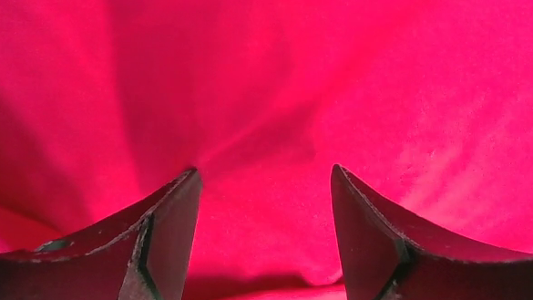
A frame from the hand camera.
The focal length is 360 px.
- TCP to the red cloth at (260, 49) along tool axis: 3 cm
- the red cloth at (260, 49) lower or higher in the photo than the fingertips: higher
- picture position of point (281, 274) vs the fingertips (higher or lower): lower
